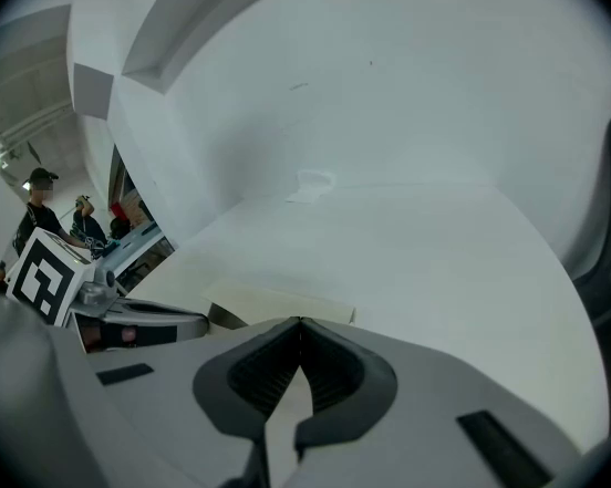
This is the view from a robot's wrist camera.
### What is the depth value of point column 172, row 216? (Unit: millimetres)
597 millimetres.

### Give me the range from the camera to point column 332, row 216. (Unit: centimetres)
33.7 centimetres.

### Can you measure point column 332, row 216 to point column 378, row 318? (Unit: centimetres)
22.5 centimetres.

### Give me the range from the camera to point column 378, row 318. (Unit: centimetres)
15.5 centimetres.

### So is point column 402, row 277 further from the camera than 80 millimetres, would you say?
Yes.

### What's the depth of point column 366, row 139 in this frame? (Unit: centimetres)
33.4 centimetres.

